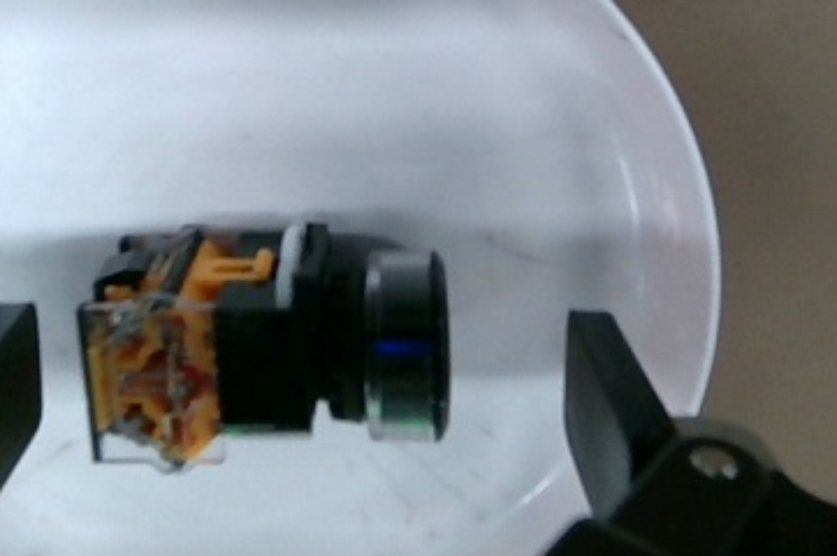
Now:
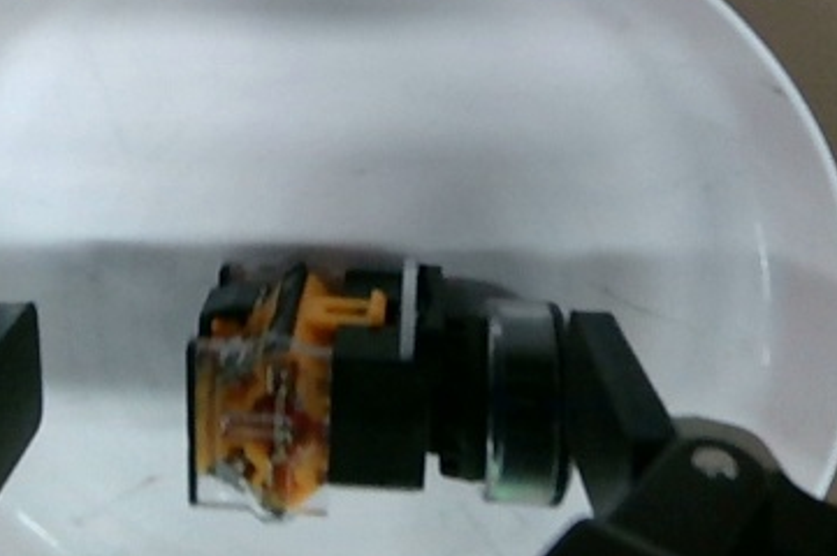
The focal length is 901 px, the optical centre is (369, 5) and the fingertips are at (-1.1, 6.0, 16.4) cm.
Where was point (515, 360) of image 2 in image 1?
[392, 304]
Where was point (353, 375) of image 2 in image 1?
[237, 326]
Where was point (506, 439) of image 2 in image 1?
[383, 377]
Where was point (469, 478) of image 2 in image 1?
[355, 418]
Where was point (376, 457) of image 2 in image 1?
[264, 404]
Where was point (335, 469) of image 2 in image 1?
[226, 417]
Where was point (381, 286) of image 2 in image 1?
[269, 245]
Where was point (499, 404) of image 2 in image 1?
[376, 346]
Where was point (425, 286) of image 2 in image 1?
[309, 241]
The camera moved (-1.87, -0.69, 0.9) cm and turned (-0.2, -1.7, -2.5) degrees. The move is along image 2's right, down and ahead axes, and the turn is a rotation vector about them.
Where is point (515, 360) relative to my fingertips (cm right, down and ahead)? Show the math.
In image 1: (392, 304)
Lens distortion: small
Corrected for the turn = (392, 304) rotated by (0.2, 1.7, 2.5) degrees = (406, 302)
Shift in x = 406 − 515 = -109 px
Pixels from centre = 406 − 369 = 37 px
Depth = (focal length × move right − pixels from centre × move ahead) ÷ shift = (901 × (-1.87) − 37 × 0.9) ÷ (-109) = (-1684.87 − 33.3) ÷ (-109) = -1718.17 ÷ (-109) = 15.8 cm
Right of the camera = (x − centre x) × depth ÷ focal length = (515 − 369) × 15.8 ÷ 901 = 2.6 cm
Down from the camera = (y − centre y) × depth ÷ focal length = (360 − 5) × 15.8 ÷ 901 = 6.2 cm
From the fingertips = (right, down, depth) − fingertips = (2.6, 6.2, 15.8) − (-1.1, 6.0, 16.4) = (3.7, 0.2, -0.6) cm
Would the fingertips close on that exact spot? maybe
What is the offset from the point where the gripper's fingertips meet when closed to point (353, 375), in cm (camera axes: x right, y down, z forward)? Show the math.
In image 1: (237, 326)
Lens distortion: small
Corrected for the turn = (237, 326) rotated by (0.2, 1.7, 2.5) degrees = (251, 316)
Shift in x = 251 − 353 = -102 px
Pixels from centre = 251 − 369 = -118 px
Depth = (focal length × move right − pixels from centre × move ahead) ÷ shift = (901 × (-1.87) − (-118) × 0.9) ÷ (-102) = (-1684.87 − (-106.2)) ÷ (-102) = -1578.67 ÷ (-102) = 15.5 cm
Right of the camera = (x − centre x) × depth ÷ focal length = (353 − 369) × 15.5 ÷ 901 = -0.3 cm
Down from the camera = (y − centre y) × depth ÷ focal length = (375 − 5) × 15.5 ÷ 901 = 6.4 cm
From the fingertips = (right, down, depth) − fingertips = (-0.3, 6.4, 15.5) − (-1.1, 6.0, 16.4) = (0.8, 0.4, -0.9) cm
Would the fingertips close on that exact spot? yes
